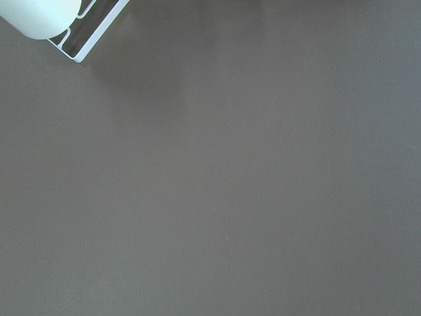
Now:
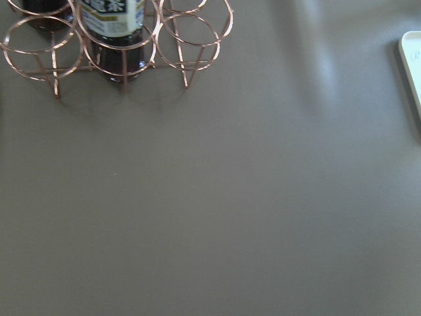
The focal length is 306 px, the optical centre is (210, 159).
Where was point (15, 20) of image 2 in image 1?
out of view
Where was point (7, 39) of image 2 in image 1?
out of view
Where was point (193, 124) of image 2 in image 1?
out of view
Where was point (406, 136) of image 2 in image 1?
out of view
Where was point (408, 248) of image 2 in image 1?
out of view
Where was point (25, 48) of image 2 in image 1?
out of view
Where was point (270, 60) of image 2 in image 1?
out of view
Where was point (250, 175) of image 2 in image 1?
out of view
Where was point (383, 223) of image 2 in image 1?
out of view
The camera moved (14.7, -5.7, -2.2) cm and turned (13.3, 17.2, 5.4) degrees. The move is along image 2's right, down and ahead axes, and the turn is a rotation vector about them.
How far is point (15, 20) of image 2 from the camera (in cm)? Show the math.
In image 1: out of view, so can't triangulate
Estimated depth ≈ 43.5 cm
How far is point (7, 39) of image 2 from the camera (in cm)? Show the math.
In image 1: out of view, so can't triangulate
Estimated depth ≈ 42.2 cm
